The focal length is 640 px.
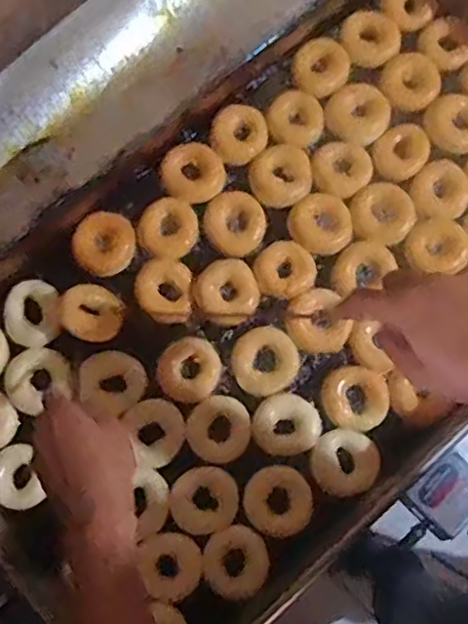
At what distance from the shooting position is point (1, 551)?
0.629 m

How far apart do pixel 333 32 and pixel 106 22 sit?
0.958ft

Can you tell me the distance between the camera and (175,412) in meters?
0.738

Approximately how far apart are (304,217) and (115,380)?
0.301 metres

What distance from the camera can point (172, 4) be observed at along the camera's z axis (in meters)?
0.723

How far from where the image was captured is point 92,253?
763mm

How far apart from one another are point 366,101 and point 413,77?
0.235ft

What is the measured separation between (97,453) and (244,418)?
24.4 centimetres

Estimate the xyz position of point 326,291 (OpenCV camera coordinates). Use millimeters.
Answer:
(110, -25, 765)

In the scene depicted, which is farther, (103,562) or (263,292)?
(263,292)

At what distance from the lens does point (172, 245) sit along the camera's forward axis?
0.778m

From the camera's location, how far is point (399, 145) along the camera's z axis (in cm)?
80.7

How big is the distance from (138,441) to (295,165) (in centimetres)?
38.4

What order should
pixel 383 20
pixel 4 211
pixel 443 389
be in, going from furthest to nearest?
1. pixel 383 20
2. pixel 4 211
3. pixel 443 389

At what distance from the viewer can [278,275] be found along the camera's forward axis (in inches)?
30.00

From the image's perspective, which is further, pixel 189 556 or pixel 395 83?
pixel 395 83

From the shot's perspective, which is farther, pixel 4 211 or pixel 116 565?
pixel 4 211

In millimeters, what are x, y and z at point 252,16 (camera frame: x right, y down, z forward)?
(21, -352, 766)

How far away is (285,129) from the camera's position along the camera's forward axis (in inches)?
31.87

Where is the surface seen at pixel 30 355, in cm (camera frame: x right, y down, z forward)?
(-23.8, 5.1, 74.6)

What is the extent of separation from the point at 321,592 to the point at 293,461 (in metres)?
0.871

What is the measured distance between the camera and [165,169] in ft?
2.622

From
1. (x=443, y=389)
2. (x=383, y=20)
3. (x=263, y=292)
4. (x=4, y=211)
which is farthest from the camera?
(x=383, y=20)
